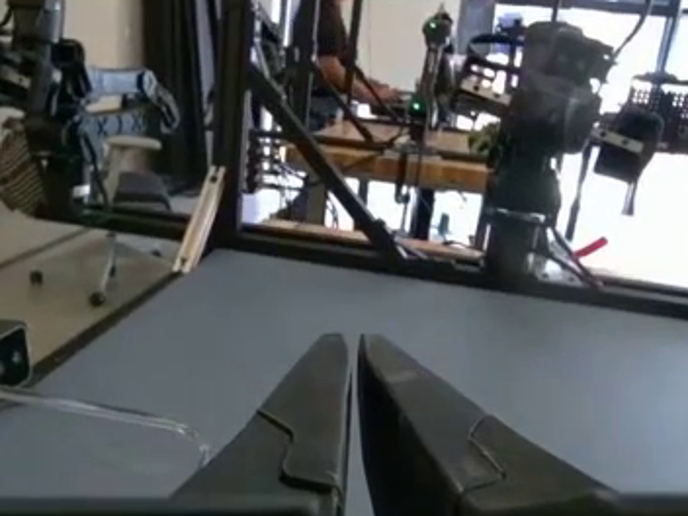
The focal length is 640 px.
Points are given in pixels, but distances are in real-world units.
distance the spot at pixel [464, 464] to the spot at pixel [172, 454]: 15 inches.
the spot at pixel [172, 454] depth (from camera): 16 inches.
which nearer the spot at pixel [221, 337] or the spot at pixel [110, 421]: The spot at pixel [110, 421].
